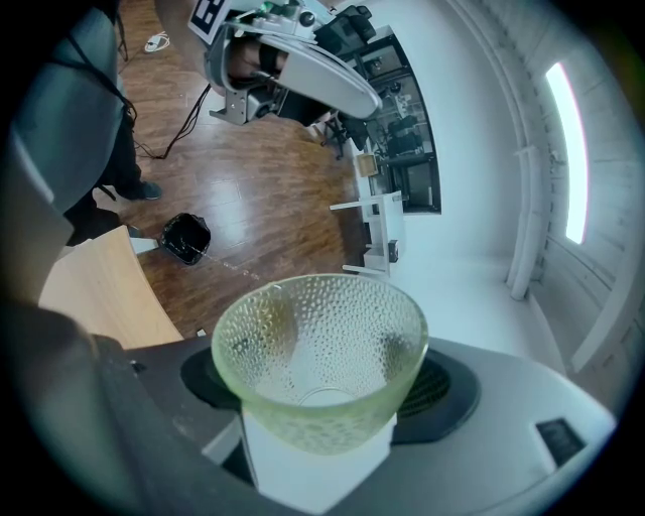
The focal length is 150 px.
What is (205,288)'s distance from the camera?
91.9 centimetres

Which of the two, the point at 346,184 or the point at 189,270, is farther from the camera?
the point at 346,184

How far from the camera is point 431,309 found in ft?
4.441

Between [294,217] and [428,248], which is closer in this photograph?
[294,217]

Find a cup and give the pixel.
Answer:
(317, 353)

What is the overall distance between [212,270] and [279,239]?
2.107ft

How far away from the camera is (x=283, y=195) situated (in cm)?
140.1

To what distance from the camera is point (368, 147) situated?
242.1cm

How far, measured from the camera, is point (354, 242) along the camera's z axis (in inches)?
96.23

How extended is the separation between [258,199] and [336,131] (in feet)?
5.090

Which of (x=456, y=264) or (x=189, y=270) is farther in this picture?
(x=456, y=264)

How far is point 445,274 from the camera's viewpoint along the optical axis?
1.747 metres

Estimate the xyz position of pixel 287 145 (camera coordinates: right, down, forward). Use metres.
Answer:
(-0.360, -1.135, 1.381)

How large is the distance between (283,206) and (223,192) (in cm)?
56.6

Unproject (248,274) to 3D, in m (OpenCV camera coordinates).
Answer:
(-0.605, 0.170, 1.175)

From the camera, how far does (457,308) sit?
1234 mm

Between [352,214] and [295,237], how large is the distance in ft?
3.962

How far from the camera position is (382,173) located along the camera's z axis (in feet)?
8.294
